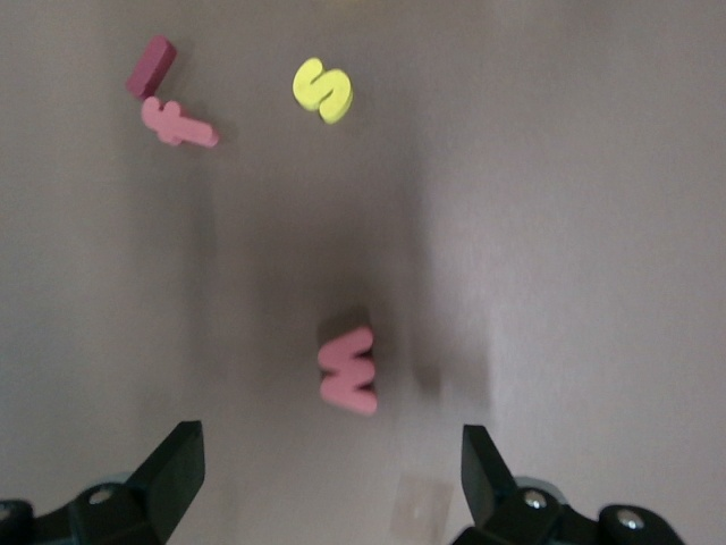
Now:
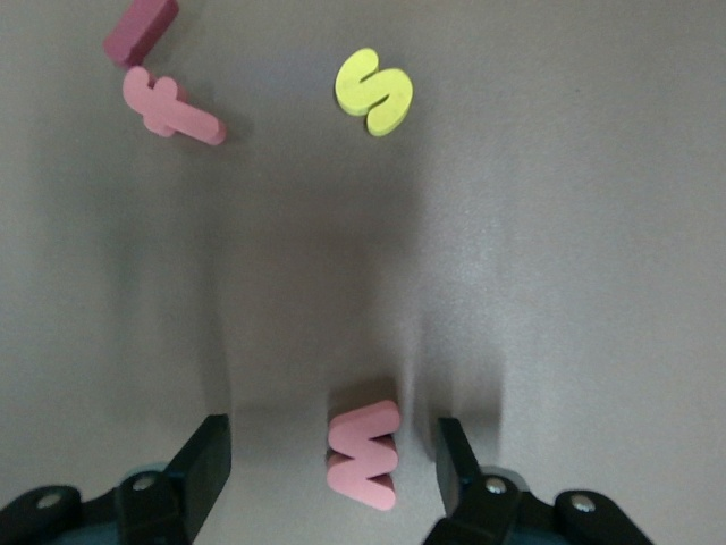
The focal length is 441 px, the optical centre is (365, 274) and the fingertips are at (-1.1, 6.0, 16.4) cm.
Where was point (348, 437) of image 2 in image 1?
[334, 359]
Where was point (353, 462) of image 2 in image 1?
[340, 378]
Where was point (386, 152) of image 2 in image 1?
[338, 134]
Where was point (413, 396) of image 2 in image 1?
[391, 328]
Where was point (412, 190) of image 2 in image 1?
[362, 160]
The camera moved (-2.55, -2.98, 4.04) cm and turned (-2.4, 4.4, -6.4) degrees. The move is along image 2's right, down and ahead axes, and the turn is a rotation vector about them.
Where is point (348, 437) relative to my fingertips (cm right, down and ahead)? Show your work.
Match in image 1: (334, 359)
Lens distortion: small
Without the rotation = (334, 359) rotated by (2.4, -4.4, 6.4) degrees = (292, 335)
Parallax in y = 335 - 437 = -102 px
Pixels from centre = 335 - 274 = 61 px
Depth = (focal length * move down - pixels from centre * move ahead) / parallax = (441 * (-2.98) - 61 * 4.04) / (-102) = (-1314.18 - 246.44) / (-102) = -1560.62 / (-102) = 15.3 cm
Right of the camera = (x - centre x) * depth / focal length = (348 - 365) * 15.3 / 441 = -0.6 cm
Down from the camera = (y - centre y) * depth / focal length = (437 - 274) * 15.3 / 441 = 5.7 cm
Offset = (right, down, depth) - fingertips = (-0.6, 5.7, 15.3) - (-1.1, 6.0, 16.4) = (0.5, -0.3, -1.1) cm
Between the fingers? yes
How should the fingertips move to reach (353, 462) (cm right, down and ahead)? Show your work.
Match in image 1: (340, 378)
Lens distortion: small
Without the rotation = (340, 378) rotated by (2.4, -4.4, 6.4) degrees = (296, 354)
Parallax in y = 354 - 462 = -108 px
Pixels from centre = 354 - 274 = 80 px
Depth = (focal length * move down - pixels from centre * move ahead) / parallax = (441 * (-2.98) - 80 * 4.04) / (-108) = (-1314.18 - 323.2) / (-108) = -1637.38 / (-108) = 15.2 cm
Right of the camera = (x - centre x) * depth / focal length = (353 - 365) * 15.2 / 441 = -0.4 cm
Down from the camera = (y - centre y) * depth / focal length = (462 - 274) * 15.2 / 441 = 6.5 cm
Offset = (right, down, depth) - fingertips = (-0.4, 6.5, 15.2) - (-1.1, 6.0, 16.4) = (0.7, 0.5, -1.2) cm
Between the fingers? yes
